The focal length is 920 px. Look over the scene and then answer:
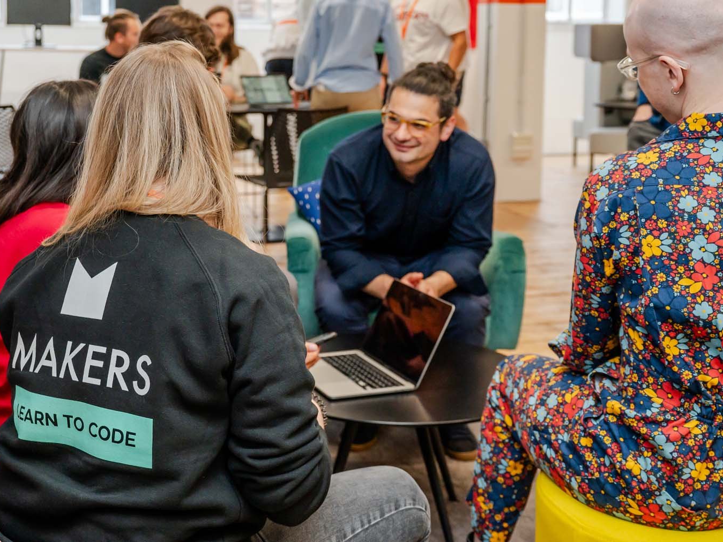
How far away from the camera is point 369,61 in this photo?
530cm

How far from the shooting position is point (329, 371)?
228cm

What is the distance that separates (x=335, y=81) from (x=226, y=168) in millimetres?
4124

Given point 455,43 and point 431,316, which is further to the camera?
point 455,43

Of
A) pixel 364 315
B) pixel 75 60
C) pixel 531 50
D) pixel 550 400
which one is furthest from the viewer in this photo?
pixel 75 60

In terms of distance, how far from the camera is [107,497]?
113 centimetres

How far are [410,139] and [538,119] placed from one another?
462 cm

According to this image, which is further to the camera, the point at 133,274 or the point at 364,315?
the point at 364,315

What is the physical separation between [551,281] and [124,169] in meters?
3.94

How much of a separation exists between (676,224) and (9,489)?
1014 mm

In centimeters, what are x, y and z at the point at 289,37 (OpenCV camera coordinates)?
(-56, -181, 713)

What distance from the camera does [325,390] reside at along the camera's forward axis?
2.14m

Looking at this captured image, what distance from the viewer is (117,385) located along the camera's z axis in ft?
3.71

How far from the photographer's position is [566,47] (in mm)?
10196

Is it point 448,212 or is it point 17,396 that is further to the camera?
point 448,212

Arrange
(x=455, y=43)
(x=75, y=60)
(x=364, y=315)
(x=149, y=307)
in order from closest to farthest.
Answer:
(x=149, y=307), (x=364, y=315), (x=455, y=43), (x=75, y=60)

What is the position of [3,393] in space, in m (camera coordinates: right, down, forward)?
(-0.61, 0.21, 1.55)

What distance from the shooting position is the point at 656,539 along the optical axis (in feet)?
4.85

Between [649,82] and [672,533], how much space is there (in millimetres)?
726

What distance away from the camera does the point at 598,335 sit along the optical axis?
1.58 meters

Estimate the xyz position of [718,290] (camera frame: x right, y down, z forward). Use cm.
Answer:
(53, 3, 138)

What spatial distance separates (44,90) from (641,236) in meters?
1.05

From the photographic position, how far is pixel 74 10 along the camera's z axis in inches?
350
